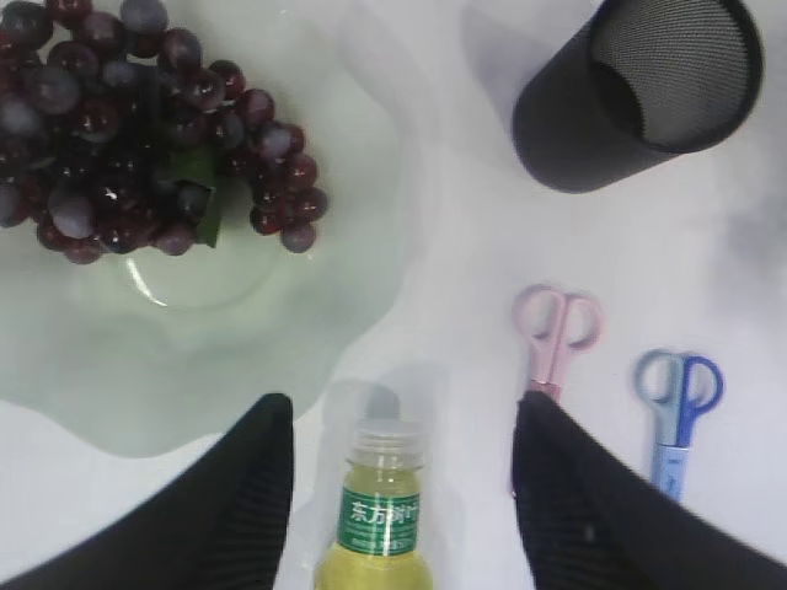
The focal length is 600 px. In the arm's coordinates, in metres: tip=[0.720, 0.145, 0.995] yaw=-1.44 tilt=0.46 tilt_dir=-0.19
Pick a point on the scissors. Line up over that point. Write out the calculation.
Scissors: at (679, 406)
Spot straight below the gripper: (343, 363)
Error right in the picture: about 0.204 m
Error up in the picture: about -0.029 m
Picture right, in the arm's axes = (cos(yaw), sin(yaw)) = (cos(-1.44), sin(-1.44)) = (0.130, -0.991)
Picture up, in the arm's axes = (-sin(yaw), cos(yaw)) = (0.991, 0.130)
Move = error right * picture right + error up * picture up = 0.204 * (0.130, -0.991) + (-0.029) * (0.991, 0.130) = (-0.002, -0.206) m
Target = tip + move = (0.720, 0.145) + (-0.002, -0.206) = (0.718, -0.061) m
Distance to move = sqrt((-0.002)^2 + (-0.206)^2) = 0.206 m
Lined up before moving (within 0.02 m)? 0.206 >= 0.02, so no
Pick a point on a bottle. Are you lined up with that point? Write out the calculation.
Bottle: at (373, 556)
Spot straight below the gripper: (343, 363)
Error right in the picture: about 0.015 m
Error up in the picture: about -0.090 m
Picture right, in the arm's axes = (cos(yaw), sin(yaw)) = (cos(-1.44), sin(-1.44)) = (0.130, -0.991)
Picture up, in the arm's axes = (-sin(yaw), cos(yaw)) = (0.991, 0.130)
Move = error right * picture right + error up * picture up = 0.015 * (0.130, -0.991) + (-0.090) * (0.991, 0.130) = (-0.087, -0.027) m
Target = tip + move = (0.720, 0.145) + (-0.087, -0.027) = (0.633, 0.118) m
Distance to move = sqrt((-0.087)^2 + (-0.027)^2) = 0.091 m
Lined up (within 0.02 m)? 0.091 >= 0.02, so no
